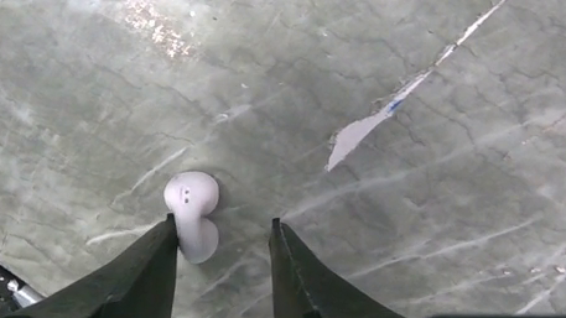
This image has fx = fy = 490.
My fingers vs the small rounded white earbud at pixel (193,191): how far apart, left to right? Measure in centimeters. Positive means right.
-0.8

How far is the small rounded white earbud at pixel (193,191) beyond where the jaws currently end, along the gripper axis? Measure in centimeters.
0.9

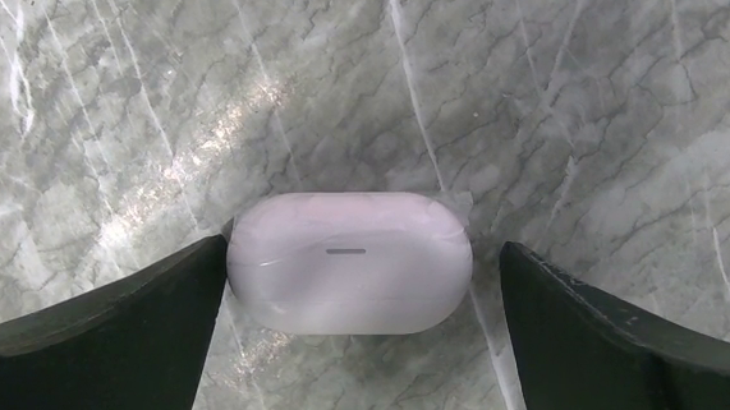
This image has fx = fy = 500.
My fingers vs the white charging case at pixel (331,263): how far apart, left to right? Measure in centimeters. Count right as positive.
-0.7

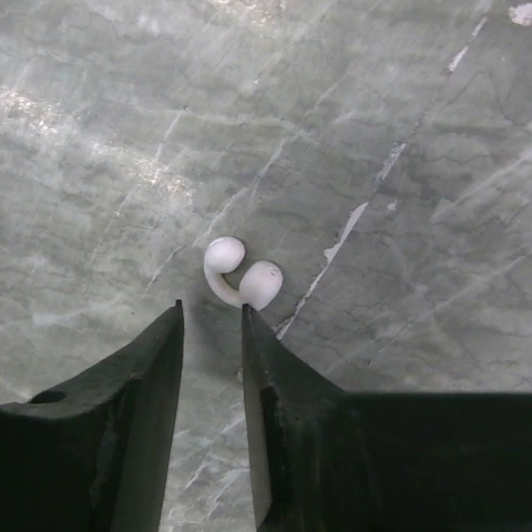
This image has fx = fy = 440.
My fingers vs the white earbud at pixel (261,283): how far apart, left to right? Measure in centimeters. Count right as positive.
+1.7

